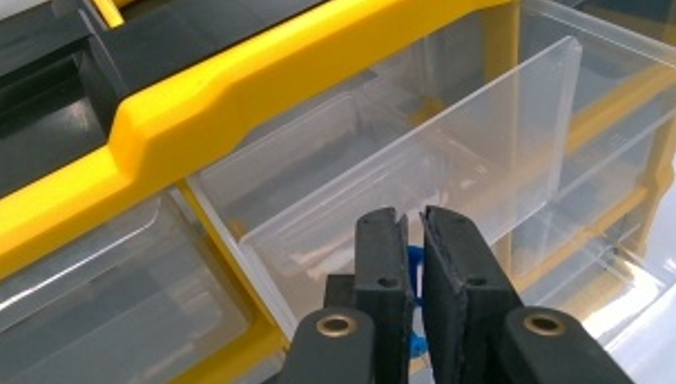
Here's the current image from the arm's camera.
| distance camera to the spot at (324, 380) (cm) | 6 |
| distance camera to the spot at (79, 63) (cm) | 16 |
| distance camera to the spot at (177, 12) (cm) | 15 |
